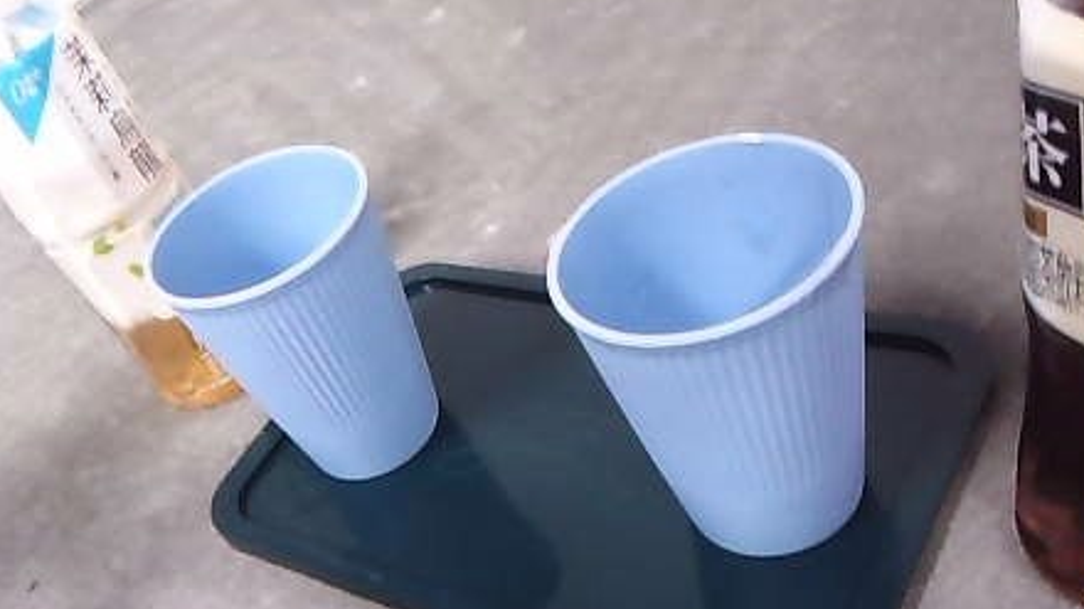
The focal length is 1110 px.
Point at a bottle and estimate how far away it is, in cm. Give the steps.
Position in the image: (30, 94)
Opposite edges: (16, 215), (146, 130)
Apparent size = √((146 - 16)² + (215 - 130)²) = 155 px
Physical size ≈ 6.0 cm
Depth = focal length × physical size / apparent size = 1110 × 6.0 / 155 = 43.0 cm
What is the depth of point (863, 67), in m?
0.49
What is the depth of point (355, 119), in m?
0.63
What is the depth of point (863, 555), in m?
0.33
